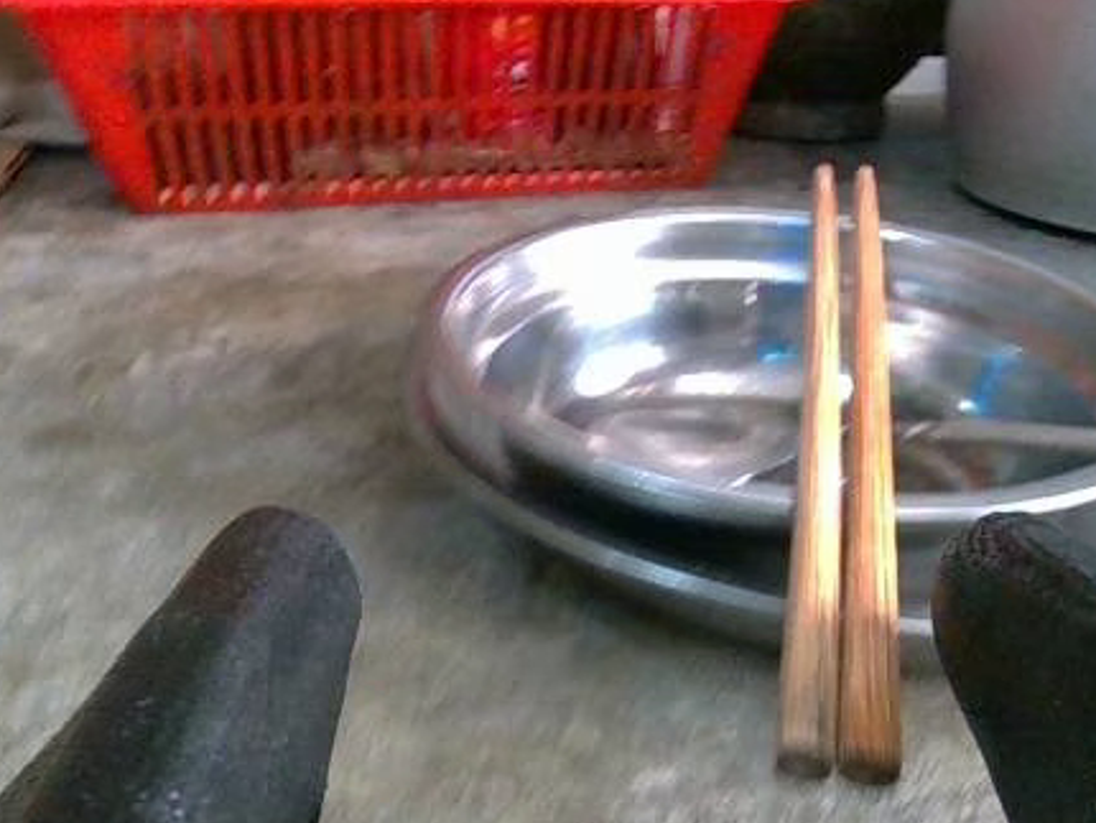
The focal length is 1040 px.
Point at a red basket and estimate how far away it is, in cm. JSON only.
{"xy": [223, 95], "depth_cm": 39.0}
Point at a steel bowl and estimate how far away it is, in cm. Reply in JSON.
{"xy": [623, 350], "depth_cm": 25.3}
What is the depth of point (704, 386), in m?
0.26
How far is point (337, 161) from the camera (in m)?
0.42
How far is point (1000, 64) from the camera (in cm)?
41.1
